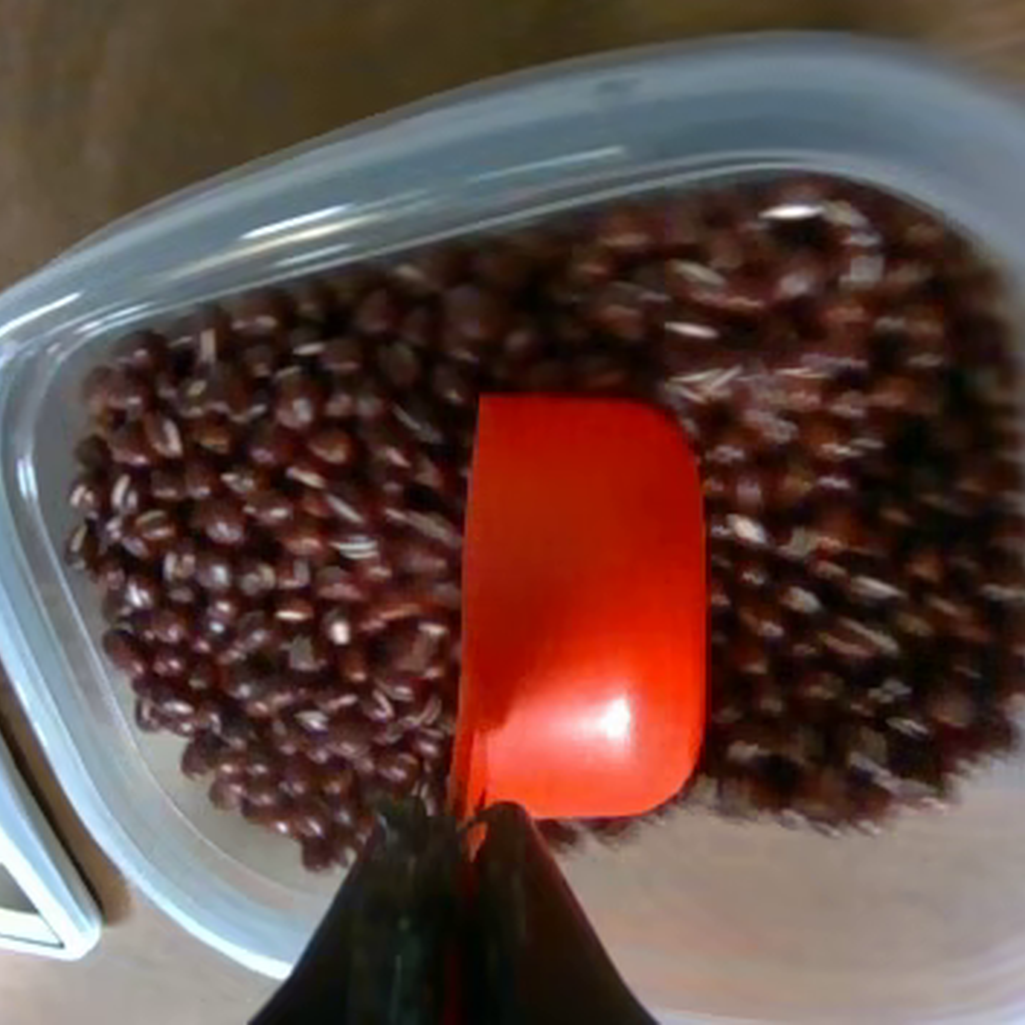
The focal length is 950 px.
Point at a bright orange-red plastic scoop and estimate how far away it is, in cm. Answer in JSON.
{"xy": [579, 733], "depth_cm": 11.2}
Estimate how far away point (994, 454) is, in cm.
12.0
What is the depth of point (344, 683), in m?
0.145
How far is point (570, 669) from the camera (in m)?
0.112
